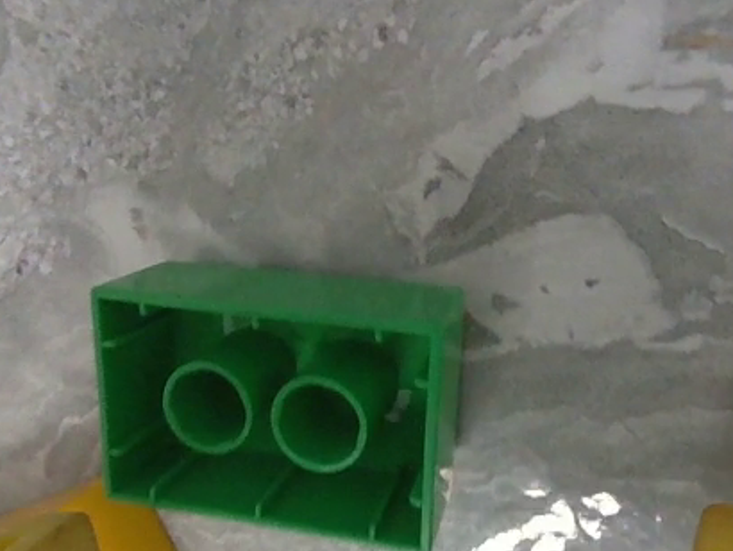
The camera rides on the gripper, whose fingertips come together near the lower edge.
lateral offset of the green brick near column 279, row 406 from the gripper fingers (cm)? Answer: I'd say 1.6 cm to the left.
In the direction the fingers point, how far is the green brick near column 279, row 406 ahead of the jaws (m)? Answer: About 0.009 m along the axis.
